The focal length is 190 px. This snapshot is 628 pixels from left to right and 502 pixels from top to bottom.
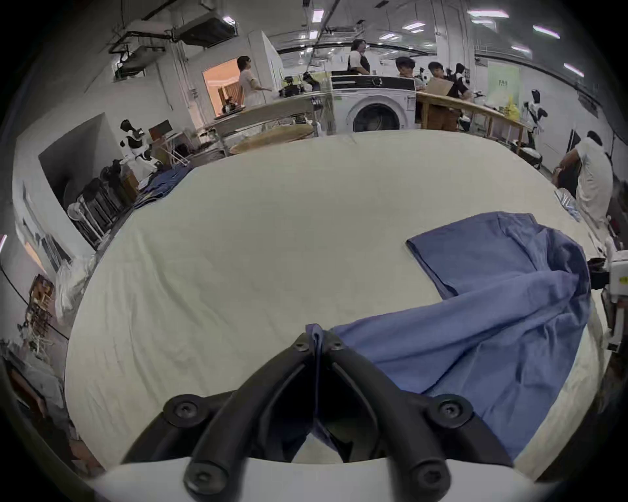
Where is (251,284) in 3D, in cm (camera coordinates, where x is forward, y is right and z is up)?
(24.2, -8.6, -4.4)

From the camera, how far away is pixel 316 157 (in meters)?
0.524

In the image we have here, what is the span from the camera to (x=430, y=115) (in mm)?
1228

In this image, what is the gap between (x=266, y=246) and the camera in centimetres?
28.6

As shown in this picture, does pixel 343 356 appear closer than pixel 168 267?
Yes

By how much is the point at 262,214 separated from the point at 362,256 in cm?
20.8

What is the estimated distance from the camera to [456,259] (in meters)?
0.204

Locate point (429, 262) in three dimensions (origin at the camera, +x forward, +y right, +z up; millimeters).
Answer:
(212, 149, -14)

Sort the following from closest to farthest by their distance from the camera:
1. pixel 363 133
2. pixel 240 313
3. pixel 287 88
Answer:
pixel 240 313, pixel 363 133, pixel 287 88

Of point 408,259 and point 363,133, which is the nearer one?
point 408,259

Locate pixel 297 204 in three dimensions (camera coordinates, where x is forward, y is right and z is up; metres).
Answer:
(0.354, -0.034, 0.092)

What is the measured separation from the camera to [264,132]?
156.1 centimetres

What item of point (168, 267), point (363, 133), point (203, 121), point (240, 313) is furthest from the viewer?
point (203, 121)

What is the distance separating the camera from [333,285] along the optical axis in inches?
8.88

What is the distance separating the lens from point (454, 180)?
35.4cm

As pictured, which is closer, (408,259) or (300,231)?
(408,259)

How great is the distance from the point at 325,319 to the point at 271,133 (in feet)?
5.760

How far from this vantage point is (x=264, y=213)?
0.349m

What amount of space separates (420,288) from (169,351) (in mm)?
342

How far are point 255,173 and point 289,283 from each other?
41.0cm

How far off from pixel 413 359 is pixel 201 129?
4.906ft

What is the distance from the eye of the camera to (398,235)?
0.264m

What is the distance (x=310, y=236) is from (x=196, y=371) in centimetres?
24.9
